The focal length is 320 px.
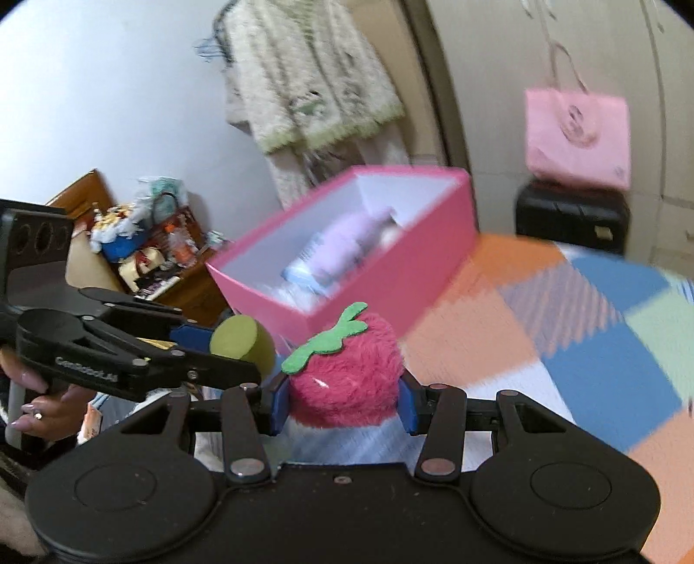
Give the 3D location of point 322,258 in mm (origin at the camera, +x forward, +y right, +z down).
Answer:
(357, -22, -48)

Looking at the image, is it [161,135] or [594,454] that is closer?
[594,454]

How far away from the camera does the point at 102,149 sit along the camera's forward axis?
3.252 ft

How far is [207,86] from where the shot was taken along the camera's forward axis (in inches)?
46.90

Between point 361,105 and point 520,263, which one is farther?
point 361,105

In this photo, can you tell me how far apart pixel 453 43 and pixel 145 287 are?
4.557 ft

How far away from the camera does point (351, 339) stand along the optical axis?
141mm

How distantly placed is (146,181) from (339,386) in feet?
4.725

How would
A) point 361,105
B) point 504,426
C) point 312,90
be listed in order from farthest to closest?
1. point 361,105
2. point 312,90
3. point 504,426

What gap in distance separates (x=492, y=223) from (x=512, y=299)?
904mm

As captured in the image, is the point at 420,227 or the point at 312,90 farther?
the point at 312,90

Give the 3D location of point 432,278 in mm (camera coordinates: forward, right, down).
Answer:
(354, 101, -26)

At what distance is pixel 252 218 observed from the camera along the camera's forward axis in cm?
160.2

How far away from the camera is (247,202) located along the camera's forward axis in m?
1.555

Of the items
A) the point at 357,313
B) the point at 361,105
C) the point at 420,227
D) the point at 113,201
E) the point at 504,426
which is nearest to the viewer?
the point at 504,426

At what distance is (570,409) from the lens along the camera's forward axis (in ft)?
0.692

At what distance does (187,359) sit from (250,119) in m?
0.964

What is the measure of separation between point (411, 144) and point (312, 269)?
1.104 meters

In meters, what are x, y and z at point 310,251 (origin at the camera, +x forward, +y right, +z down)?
(0.412, -0.041, -0.064)

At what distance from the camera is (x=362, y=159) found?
136.8 centimetres

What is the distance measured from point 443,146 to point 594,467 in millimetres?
943

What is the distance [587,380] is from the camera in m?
0.222

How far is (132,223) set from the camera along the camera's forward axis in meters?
1.021
